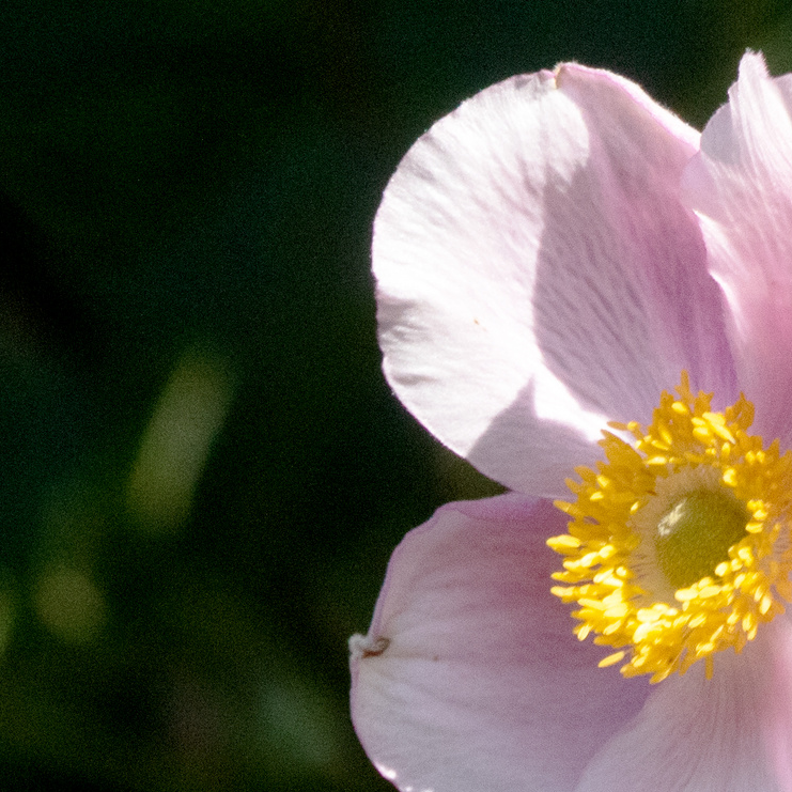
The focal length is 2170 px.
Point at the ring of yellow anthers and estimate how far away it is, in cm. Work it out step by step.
Location: (682, 537)
Edge pixels: (611, 665), (751, 409)
Size in the image = √((751 - 611)² + (665 - 409)²) = 292 px
True size ≈ 2.0 cm
Depth = focal length × true size / size in the image = 2170 × 2.0 / 292 = 14.9 cm
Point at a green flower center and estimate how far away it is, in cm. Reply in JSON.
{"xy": [698, 534], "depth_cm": 15.0}
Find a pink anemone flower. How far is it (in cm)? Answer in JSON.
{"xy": [696, 530], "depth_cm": 15.0}
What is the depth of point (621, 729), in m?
0.148
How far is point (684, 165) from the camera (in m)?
0.139
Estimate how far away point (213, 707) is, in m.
0.182
